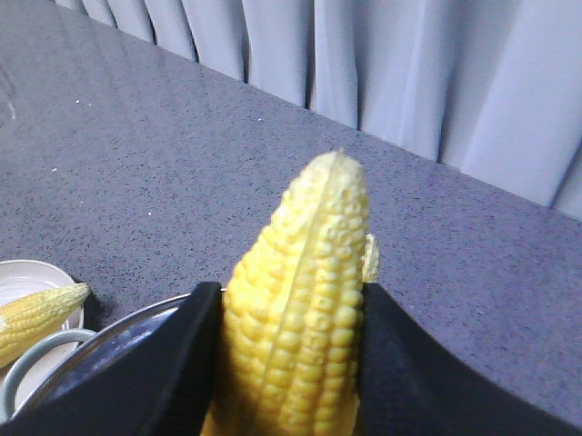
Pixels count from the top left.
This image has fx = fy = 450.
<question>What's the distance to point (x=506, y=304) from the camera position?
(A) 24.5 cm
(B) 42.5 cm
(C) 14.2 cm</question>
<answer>(B) 42.5 cm</answer>
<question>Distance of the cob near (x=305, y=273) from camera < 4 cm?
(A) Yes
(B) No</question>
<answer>(B) No</answer>
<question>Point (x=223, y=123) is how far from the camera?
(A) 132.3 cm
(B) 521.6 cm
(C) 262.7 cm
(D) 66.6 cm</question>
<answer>(D) 66.6 cm</answer>
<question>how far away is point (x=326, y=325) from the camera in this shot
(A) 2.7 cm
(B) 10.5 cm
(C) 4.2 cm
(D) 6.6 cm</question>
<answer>(B) 10.5 cm</answer>
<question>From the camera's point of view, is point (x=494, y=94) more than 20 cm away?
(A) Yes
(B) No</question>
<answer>(A) Yes</answer>
